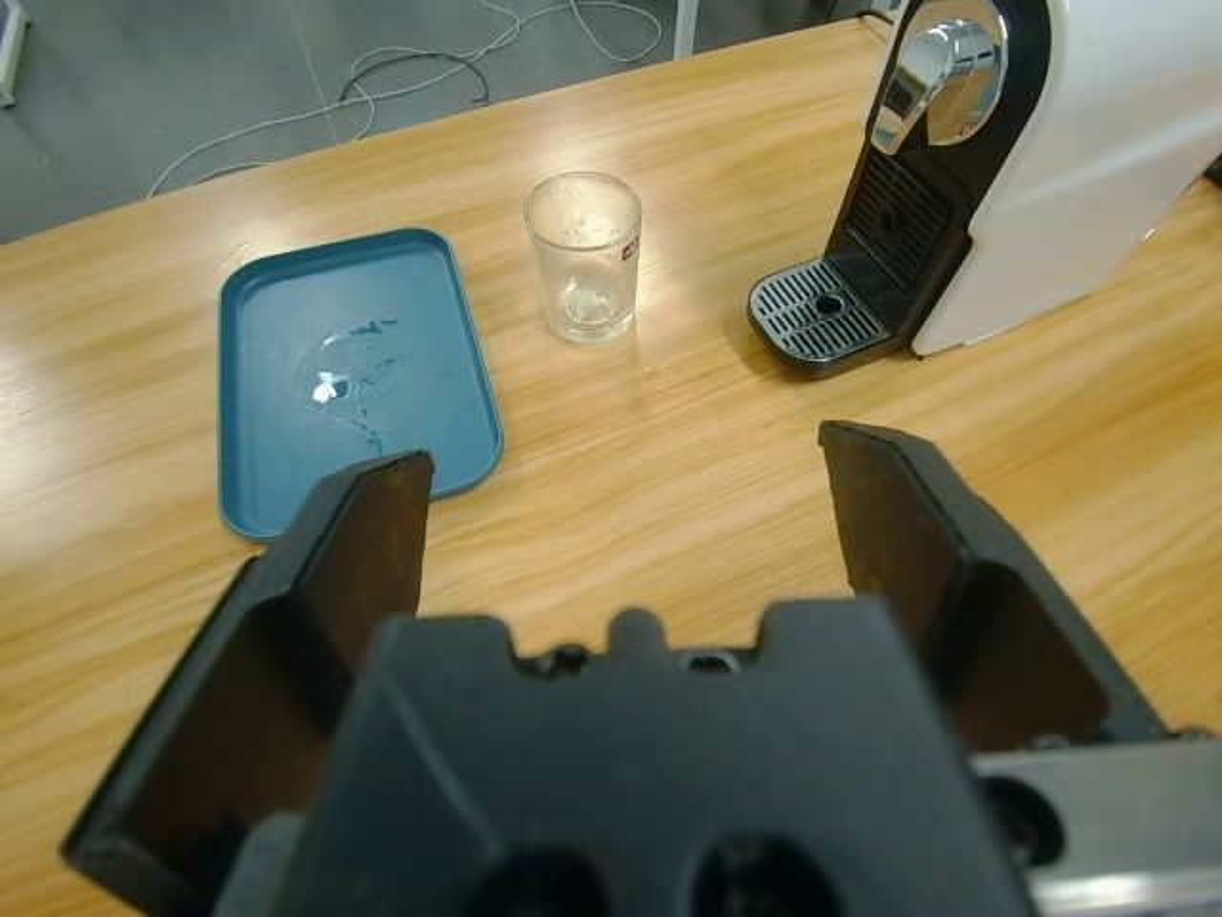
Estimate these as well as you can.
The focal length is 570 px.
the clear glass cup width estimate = 6.3 cm
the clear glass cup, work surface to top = 7.9 cm
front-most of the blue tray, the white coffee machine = the white coffee machine
